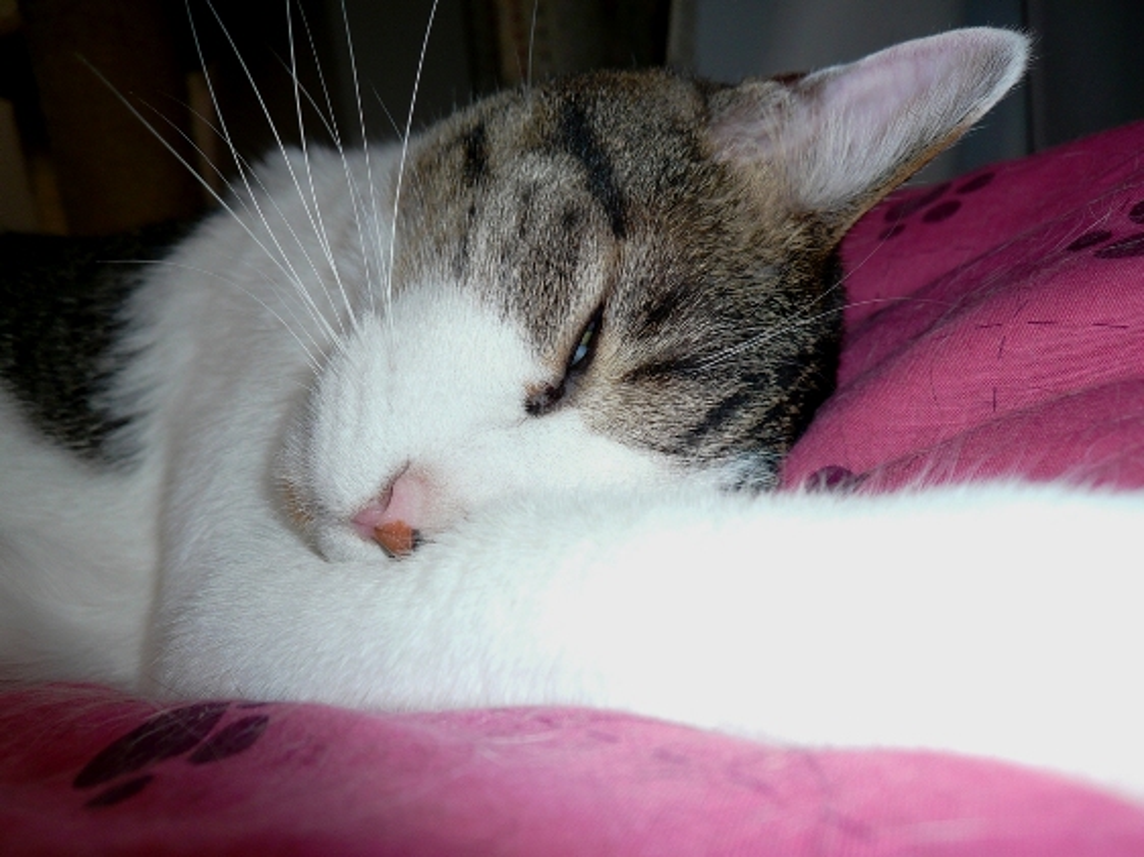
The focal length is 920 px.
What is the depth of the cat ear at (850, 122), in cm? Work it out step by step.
Endpoints: (710, 138), (1029, 57)
Actual size ≈ 7.8 cm
Size in pixels = √((1029 - 710)² + (138 - 57)²) = 329 px
Distance = focal length × actual size / size in pixels = 920 × 7.8 / 329 = 21.8 cm
